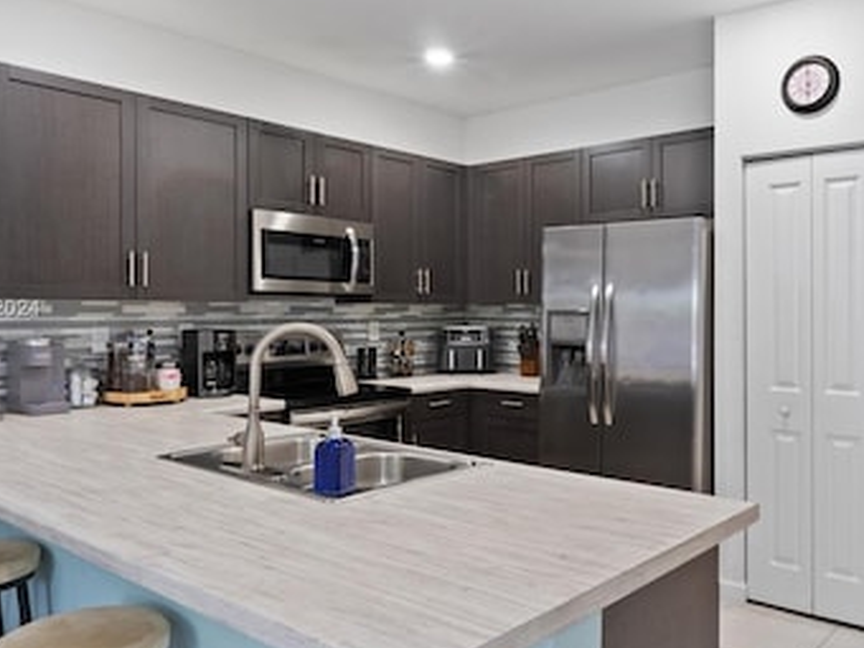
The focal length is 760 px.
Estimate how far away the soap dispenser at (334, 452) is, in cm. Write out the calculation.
Edge pixels: (334, 416), (334, 497)
Real span ≈ 19.0 cm
Apparent span = 497 − 416 = 81 px
Depth = focal length × real span / apparent span = 760 × 19.0 / 81 = 178.3 cm
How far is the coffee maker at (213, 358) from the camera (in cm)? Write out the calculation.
Edge pixels: (208, 327), (208, 396)
Real span ≈ 33.8 cm
Apparent span = 396 − 327 = 69 px
Depth = focal length × real span / apparent span = 760 × 33.8 / 69 = 372.3 cm
